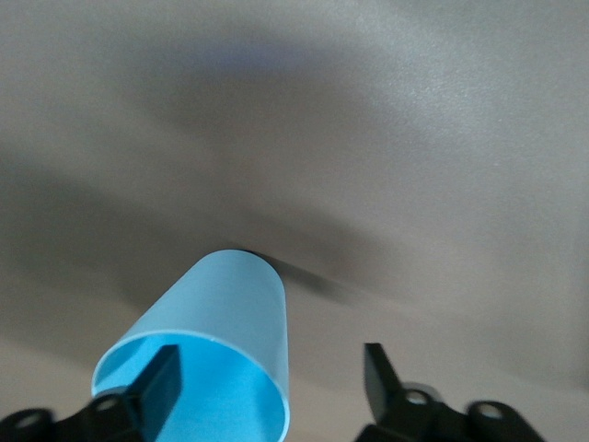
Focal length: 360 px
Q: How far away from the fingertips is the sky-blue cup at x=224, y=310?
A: 4.4 centimeters
